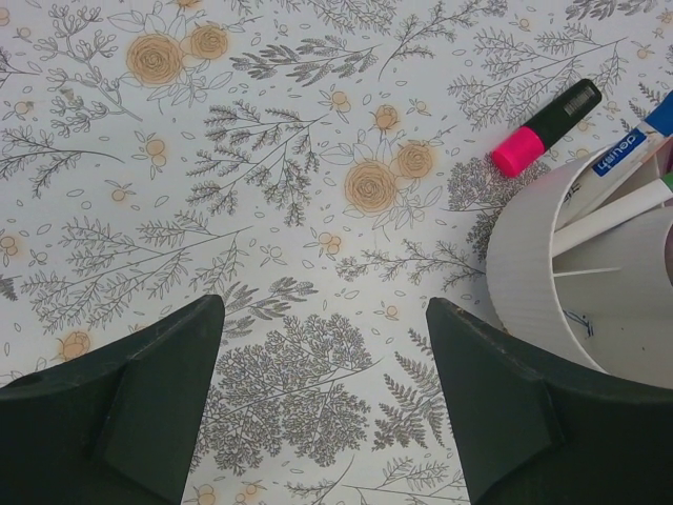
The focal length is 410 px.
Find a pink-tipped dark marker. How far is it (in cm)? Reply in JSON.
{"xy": [529, 142], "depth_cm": 30.7}
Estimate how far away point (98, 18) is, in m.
0.294
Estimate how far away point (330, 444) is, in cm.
29.0
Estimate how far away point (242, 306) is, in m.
0.291
